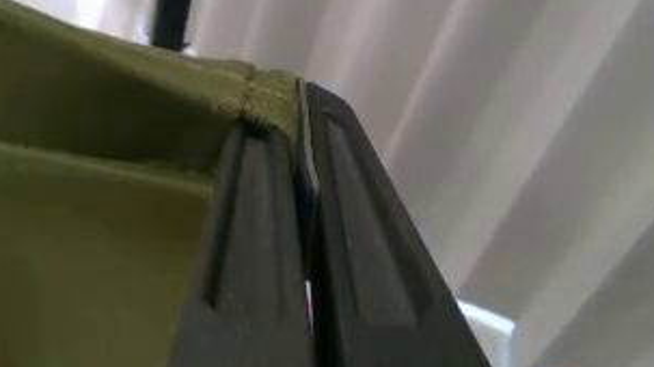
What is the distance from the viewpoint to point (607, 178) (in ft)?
4.036

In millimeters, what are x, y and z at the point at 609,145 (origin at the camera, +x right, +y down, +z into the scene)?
(454, -65, 1201)

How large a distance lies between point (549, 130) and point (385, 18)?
1.215 feet

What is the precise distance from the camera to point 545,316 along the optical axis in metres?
1.386

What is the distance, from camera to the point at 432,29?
1334mm

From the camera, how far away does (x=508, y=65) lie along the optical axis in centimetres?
126.5

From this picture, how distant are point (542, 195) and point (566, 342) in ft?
0.893

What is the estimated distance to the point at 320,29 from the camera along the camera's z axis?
5.012 feet

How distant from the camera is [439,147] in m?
1.410

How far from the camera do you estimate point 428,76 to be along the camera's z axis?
4.347ft

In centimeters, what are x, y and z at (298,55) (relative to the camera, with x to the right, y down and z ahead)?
(-6.6, -29.3, 157.6)

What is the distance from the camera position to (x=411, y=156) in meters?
1.436

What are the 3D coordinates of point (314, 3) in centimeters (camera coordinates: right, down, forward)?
(-2.9, -39.1, 149.7)

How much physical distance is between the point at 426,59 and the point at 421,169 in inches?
8.96

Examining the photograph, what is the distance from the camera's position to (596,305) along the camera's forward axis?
4.225ft
